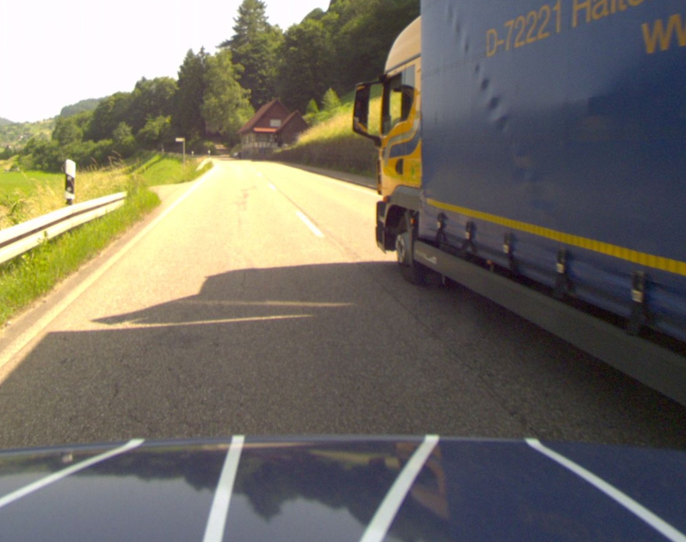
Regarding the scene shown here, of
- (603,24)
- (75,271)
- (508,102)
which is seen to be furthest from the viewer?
(75,271)

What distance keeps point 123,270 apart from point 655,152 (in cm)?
668

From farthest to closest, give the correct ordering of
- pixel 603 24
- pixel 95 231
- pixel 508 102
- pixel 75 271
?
pixel 95 231, pixel 75 271, pixel 508 102, pixel 603 24

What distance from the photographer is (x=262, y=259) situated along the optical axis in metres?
8.62

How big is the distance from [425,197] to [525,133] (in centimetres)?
222

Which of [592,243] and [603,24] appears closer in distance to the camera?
[603,24]

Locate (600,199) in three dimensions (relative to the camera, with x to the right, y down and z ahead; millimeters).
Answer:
(1166, -364, 2946)

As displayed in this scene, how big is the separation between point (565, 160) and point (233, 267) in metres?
5.49

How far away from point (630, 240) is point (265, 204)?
1425 centimetres

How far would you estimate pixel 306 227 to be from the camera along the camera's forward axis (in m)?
11.9

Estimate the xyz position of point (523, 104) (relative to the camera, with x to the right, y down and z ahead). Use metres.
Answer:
(1.03, -1.00, 3.51)

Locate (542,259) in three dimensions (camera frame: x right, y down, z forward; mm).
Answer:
(1071, -103, 3553)

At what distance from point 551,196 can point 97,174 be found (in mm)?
16373

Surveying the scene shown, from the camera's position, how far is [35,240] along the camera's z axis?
591 cm

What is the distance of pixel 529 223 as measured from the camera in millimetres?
3569

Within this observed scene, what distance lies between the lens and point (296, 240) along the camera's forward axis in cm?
1043

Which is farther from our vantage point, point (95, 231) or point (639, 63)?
point (95, 231)

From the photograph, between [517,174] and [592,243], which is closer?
[592,243]

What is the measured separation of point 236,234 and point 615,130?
8.71 meters

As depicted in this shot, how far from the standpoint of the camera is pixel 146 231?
10.9 meters

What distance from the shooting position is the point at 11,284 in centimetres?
545

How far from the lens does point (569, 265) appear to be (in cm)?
325

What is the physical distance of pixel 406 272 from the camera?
655cm
